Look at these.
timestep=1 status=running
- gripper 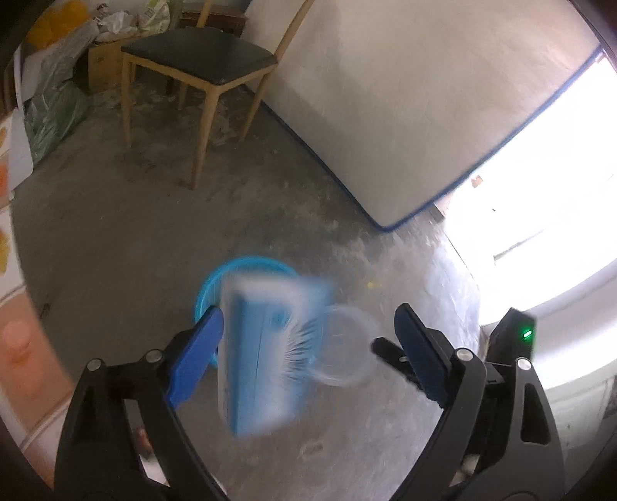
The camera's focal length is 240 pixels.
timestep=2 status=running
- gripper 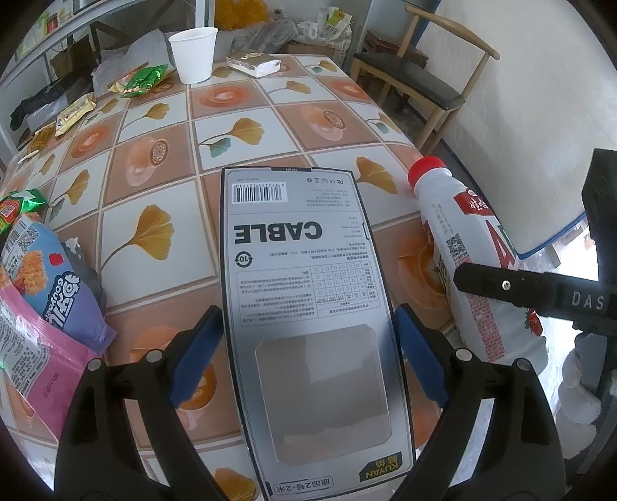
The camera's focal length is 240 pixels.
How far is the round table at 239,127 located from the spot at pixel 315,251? approximately 183 mm
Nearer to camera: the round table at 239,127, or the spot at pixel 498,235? the spot at pixel 498,235
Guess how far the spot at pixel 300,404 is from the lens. approximately 86 mm
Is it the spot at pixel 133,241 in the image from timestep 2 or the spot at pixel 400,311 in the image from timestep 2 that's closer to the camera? the spot at pixel 400,311 in the image from timestep 2
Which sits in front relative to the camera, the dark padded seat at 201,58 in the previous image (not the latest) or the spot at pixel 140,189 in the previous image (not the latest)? the dark padded seat at 201,58 in the previous image (not the latest)
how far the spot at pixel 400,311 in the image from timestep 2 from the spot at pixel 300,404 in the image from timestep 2 approximately 64 mm
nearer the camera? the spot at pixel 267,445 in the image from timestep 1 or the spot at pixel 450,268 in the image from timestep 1 the spot at pixel 267,445 in the image from timestep 1
